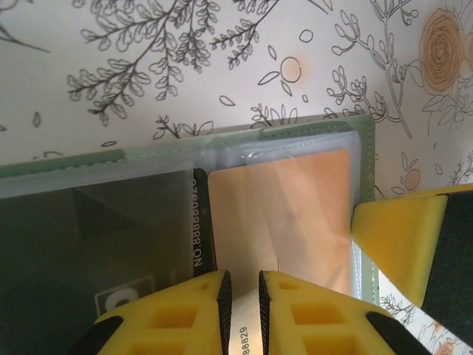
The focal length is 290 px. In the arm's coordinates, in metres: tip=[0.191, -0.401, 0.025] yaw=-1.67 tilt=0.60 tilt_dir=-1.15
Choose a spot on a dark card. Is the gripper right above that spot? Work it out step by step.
Dark card: pixel (89, 237)
Spot straight below the gripper: (235, 275)
Gap right in the picture ≈ -0.042 m
Gap up in the picture ≈ 0.022 m
Picture right, in the arm's axes = (cos(yaw), sin(yaw)) = (cos(-1.67), sin(-1.67)) = (-0.099, -0.995)
Picture up, in the arm's axes = (-sin(yaw), cos(yaw)) = (0.995, -0.099)
Move = gap right × picture right + gap up × picture up = -0.042 × (-0.099, -0.995) + 0.022 × (0.995, -0.099) = (0.026, 0.040) m
Target = tip + move = (0.191, -0.401) + (0.026, 0.040) = (0.217, -0.361) m
Length of the move = √(0.026² + 0.040²) = 0.048 m
Lined up (within 0.02 m)? 0.048 ≥ 0.02, so no
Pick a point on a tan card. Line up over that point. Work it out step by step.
Tan card: pixel (289, 215)
Spot straight below the gripper: (235, 275)
Gap right in the picture ≈ 0.023 m
Gap up in the picture ≈ 0.017 m
Picture right, in the arm's axes = (cos(yaw), sin(yaw)) = (cos(-1.67), sin(-1.67)) = (-0.099, -0.995)
Picture up, in the arm's axes = (-sin(yaw), cos(yaw)) = (0.995, -0.099)
Move = gap right × picture right + gap up × picture up = 0.023 × (-0.099, -0.995) + 0.017 × (0.995, -0.099) = (0.015, -0.025) m
Target = tip + move = (0.191, -0.401) + (0.015, -0.025) = (0.206, -0.426) m
Length of the move = √(0.015² + (-0.025)²) = 0.029 m
Lined up to begin with (within 0.02 m)? 0.029 ≥ 0.02, so no
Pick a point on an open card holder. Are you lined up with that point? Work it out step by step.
Open card holder: pixel (318, 133)
Spot straight below the gripper: (235, 275)
Gap right in the picture ≈ 0.038 m
Gap up in the picture ≈ 0.047 m
Picture right, in the arm's axes = (cos(yaw), sin(yaw)) = (cos(-1.67), sin(-1.67)) = (-0.099, -0.995)
Picture up, in the arm's axes = (-sin(yaw), cos(yaw)) = (0.995, -0.099)
Move = gap right × picture right + gap up × picture up = 0.038 × (-0.099, -0.995) + 0.047 × (0.995, -0.099) = (0.043, -0.042) m
Target = tip + move = (0.191, -0.401) + (0.043, -0.042) = (0.234, -0.443) m
Length of the move = √(0.043² + (-0.042)²) = 0.060 m
Lined up (within 0.02 m)? 0.060 ≥ 0.02, so no
